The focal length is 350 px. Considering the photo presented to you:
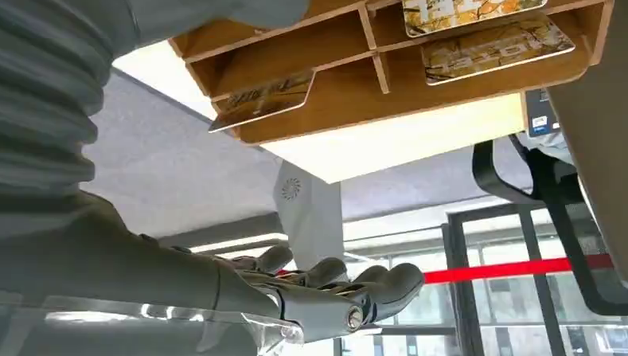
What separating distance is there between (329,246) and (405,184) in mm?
1591

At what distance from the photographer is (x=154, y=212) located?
3198mm

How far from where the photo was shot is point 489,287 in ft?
9.81

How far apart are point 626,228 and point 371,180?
250.2cm

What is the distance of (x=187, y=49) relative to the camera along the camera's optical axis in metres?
0.20

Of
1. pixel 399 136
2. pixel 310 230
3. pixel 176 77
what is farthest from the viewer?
pixel 310 230

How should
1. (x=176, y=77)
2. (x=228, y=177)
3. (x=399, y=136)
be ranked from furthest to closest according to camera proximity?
(x=228, y=177), (x=399, y=136), (x=176, y=77)

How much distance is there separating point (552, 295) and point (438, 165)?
4.880ft

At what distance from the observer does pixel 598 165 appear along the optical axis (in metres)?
0.17

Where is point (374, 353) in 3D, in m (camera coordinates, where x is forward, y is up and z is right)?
(3.428, -1.771, 0.612)

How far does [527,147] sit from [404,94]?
105.0cm

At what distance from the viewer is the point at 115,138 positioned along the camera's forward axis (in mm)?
1985

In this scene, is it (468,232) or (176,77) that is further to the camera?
(468,232)

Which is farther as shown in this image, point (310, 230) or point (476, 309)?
point (476, 309)

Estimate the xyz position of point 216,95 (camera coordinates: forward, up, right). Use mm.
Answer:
(220, 52, -61)

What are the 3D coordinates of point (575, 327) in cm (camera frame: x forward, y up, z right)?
(250.4, -113.1, 197.1)

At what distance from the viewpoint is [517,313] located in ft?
9.19

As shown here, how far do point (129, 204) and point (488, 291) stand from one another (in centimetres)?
324.0

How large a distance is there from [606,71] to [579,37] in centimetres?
3.3

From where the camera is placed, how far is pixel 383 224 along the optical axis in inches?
135.14

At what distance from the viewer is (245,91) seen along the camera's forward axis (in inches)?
8.36

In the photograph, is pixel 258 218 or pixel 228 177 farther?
pixel 258 218

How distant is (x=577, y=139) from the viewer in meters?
0.18
